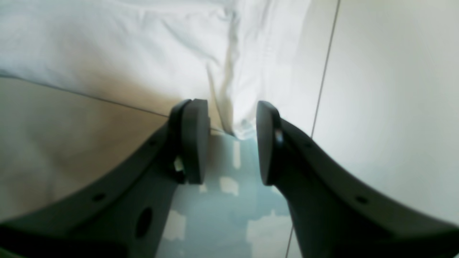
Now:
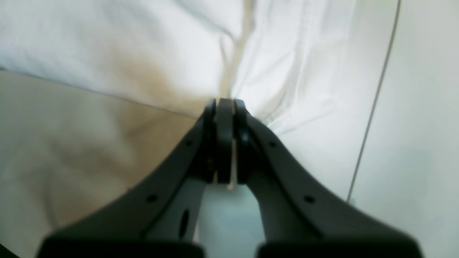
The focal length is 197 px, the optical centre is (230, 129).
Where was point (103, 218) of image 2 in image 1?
on the gripper
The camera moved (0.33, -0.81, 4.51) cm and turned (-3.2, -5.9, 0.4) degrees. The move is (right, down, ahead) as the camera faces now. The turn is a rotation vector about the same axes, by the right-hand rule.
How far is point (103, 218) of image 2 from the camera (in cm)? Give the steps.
Same point in image 1: it moves with the camera, so can't triangulate
Depth ~ 5.0 cm
